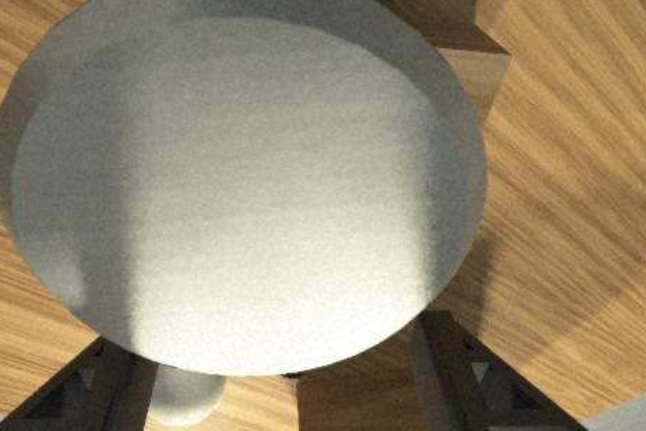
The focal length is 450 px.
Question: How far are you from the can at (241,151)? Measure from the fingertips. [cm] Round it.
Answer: About 7 cm

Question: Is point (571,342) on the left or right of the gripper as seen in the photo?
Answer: Right

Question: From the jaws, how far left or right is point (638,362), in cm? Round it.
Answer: Right 23 cm

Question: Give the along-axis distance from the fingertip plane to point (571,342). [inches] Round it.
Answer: About 4 in

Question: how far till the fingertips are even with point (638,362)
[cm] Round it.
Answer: About 10 cm

